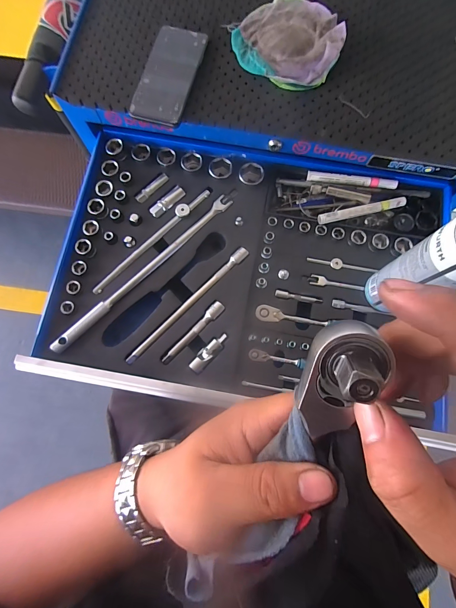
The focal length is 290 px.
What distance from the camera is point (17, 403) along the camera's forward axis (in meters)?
1.293

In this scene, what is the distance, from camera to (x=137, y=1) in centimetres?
46.2

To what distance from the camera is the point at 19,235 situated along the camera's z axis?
137.2 centimetres

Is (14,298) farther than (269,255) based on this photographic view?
Yes

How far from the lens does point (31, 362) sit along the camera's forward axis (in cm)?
39.7

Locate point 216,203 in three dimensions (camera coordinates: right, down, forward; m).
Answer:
(-0.018, -0.166, 0.485)

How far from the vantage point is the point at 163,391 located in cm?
39.6

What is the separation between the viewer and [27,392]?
1.294m

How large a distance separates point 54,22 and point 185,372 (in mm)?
609

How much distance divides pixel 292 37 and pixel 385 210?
28.2 centimetres

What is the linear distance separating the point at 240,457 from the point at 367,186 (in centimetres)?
47.6

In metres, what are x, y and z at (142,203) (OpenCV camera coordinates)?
(-0.139, -0.166, 0.481)

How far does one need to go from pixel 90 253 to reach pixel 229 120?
0.287m

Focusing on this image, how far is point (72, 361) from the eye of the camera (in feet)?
1.411

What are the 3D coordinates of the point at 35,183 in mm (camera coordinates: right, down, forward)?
(-745, -467, 1134)

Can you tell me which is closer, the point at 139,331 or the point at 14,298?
the point at 139,331

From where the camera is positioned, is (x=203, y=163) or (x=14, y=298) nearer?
(x=203, y=163)

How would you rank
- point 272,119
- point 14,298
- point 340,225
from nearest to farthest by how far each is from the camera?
point 272,119
point 340,225
point 14,298

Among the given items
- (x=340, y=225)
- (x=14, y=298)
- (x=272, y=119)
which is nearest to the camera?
(x=272, y=119)

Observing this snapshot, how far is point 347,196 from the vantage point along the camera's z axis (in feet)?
1.521

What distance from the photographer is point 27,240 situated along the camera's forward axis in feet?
4.525

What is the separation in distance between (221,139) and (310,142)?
0.150 metres

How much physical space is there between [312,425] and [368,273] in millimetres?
378
